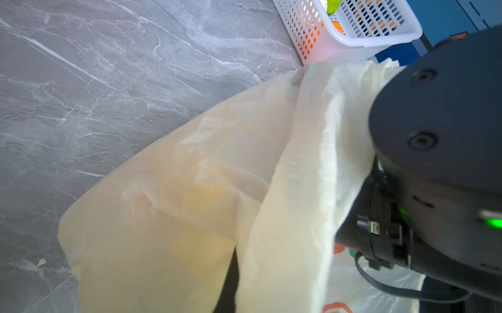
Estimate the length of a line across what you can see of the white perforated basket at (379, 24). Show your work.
Actual span: about 26.5 cm
Opposite edges: (288, 32), (422, 32)
Span in pixels = 422 - 288 = 134 px
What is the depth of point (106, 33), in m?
0.273
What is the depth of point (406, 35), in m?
0.335
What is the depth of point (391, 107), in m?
0.064
